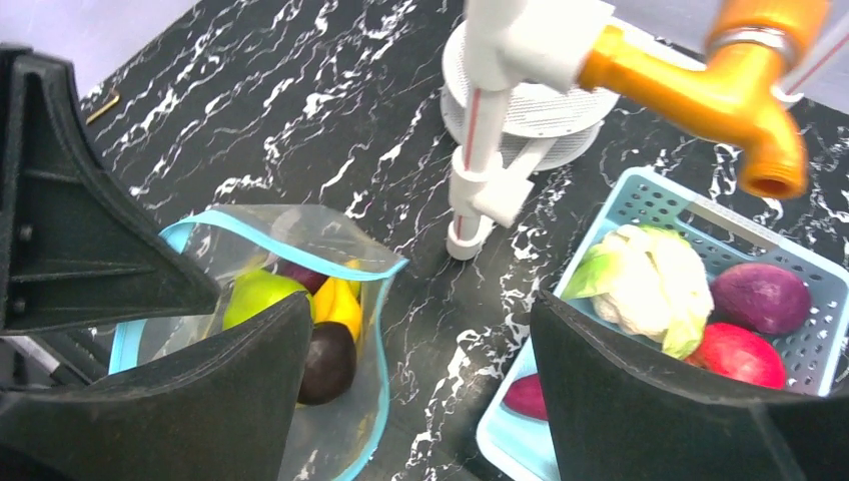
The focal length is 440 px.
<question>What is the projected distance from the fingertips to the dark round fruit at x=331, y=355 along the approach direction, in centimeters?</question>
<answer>6</answer>
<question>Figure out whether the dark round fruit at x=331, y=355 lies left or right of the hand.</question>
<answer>left</answer>
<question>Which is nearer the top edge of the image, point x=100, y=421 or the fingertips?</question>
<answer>The fingertips.</answer>
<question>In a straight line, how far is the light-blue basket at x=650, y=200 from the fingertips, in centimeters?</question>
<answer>36</answer>
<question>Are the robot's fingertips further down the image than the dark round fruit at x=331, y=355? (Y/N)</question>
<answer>N.</answer>
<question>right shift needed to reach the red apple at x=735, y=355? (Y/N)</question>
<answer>Y.</answer>
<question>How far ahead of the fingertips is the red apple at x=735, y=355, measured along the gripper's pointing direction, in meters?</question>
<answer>0.07</answer>
